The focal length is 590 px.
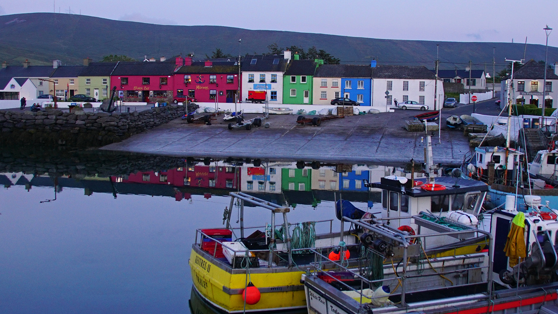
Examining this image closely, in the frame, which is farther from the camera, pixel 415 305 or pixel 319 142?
pixel 319 142

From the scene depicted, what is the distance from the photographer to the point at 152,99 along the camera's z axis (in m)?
72.7

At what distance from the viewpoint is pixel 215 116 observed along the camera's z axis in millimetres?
58650

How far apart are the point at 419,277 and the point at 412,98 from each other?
196ft

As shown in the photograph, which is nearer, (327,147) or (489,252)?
(489,252)

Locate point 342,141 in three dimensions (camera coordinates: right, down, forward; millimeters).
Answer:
(5056, -1218, 46419)

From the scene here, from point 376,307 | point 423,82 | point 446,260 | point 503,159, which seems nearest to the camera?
point 376,307

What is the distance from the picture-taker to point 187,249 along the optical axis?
19296 millimetres

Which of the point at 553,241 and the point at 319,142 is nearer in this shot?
the point at 553,241

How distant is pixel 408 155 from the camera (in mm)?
41162

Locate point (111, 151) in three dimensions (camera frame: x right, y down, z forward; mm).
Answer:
(-13235, -423, 46732)

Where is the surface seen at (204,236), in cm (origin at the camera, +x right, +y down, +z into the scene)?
(-195, 210, 1556)

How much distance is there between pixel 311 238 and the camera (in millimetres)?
14649

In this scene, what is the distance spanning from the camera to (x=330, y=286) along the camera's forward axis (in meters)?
12.1

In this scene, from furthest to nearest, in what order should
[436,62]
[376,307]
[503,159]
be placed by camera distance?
[436,62]
[503,159]
[376,307]

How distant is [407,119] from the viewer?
177 ft

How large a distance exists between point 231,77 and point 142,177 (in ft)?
130

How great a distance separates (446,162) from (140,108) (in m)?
37.3

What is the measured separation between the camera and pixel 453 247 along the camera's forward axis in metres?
13.5

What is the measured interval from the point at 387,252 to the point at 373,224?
0.94 meters

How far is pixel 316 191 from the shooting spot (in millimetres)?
29408

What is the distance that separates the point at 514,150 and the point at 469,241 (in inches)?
552

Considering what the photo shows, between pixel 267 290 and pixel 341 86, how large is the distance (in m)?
60.3
